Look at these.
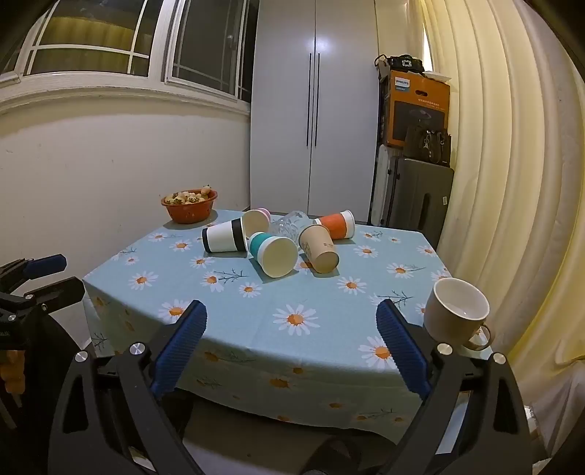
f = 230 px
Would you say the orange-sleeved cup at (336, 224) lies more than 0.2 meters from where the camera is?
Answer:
yes
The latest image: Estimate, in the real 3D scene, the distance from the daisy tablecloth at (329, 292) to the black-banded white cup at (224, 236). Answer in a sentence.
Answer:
The daisy tablecloth at (329, 292) and the black-banded white cup at (224, 236) are 0.242 meters apart.
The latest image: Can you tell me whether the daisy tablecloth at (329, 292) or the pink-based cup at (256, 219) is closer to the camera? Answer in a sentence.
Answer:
Comparing how far the daisy tablecloth at (329, 292) and the pink-based cup at (256, 219) are from the camera, the nearer is the daisy tablecloth.
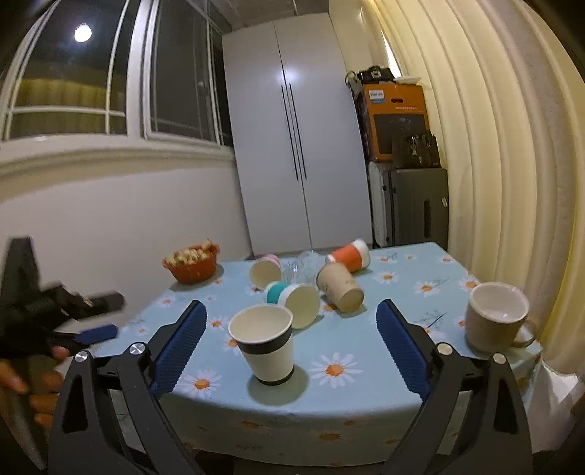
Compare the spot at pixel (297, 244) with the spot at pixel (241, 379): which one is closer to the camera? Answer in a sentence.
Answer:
Between the spot at pixel (297, 244) and the spot at pixel (241, 379), the lens is nearest to the spot at pixel (241, 379).
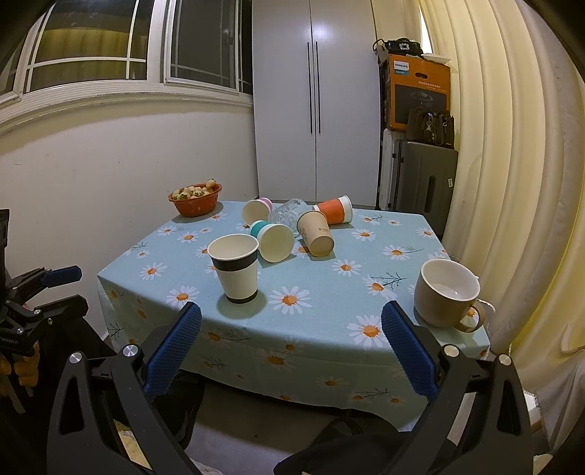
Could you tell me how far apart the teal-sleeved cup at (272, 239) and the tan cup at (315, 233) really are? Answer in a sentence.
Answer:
Taking depth into account, the teal-sleeved cup at (272, 239) and the tan cup at (315, 233) are 0.083 meters apart.
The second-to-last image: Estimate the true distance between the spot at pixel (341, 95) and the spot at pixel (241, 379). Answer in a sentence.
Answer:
The segment joining the spot at pixel (341, 95) and the spot at pixel (241, 379) has a length of 1.811 meters.
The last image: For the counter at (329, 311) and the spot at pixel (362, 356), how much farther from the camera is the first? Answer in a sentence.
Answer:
The camera's distance to the counter at (329, 311) is greater than its distance to the spot at pixel (362, 356) by 0.061 meters.
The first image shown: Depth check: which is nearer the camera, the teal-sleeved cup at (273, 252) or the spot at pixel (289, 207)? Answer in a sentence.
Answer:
Between the teal-sleeved cup at (273, 252) and the spot at pixel (289, 207), the one more in the foreground is the teal-sleeved cup at (273, 252).
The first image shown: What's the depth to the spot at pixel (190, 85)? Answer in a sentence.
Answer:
The camera depth at the spot at pixel (190, 85) is 0.867 meters.
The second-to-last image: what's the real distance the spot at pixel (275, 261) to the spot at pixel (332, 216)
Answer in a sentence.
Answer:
As the crow flies, the spot at pixel (275, 261) to the spot at pixel (332, 216) is 1.293 meters.
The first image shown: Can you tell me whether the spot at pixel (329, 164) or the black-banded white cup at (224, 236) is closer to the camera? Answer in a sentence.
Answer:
In the comparison between the spot at pixel (329, 164) and the black-banded white cup at (224, 236), the closer to the camera is the black-banded white cup at (224, 236).
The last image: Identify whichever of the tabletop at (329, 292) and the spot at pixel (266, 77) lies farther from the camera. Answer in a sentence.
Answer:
As for the tabletop at (329, 292) and the spot at pixel (266, 77), the farther away is the spot at pixel (266, 77).
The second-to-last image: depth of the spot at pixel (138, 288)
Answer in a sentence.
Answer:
The estimated depth of the spot at pixel (138, 288) from the camera is 0.725 meters.
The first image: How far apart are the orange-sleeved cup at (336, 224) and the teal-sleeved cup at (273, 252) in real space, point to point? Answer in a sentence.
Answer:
A string stretched from the orange-sleeved cup at (336, 224) to the teal-sleeved cup at (273, 252) would measure 0.207 meters.
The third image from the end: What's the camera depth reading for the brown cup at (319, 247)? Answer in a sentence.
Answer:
The distance between the camera and the brown cup at (319, 247) comes out to 0.412 meters.
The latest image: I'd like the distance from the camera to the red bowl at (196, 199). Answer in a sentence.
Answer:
The depth of the red bowl at (196, 199) is 0.616 meters.
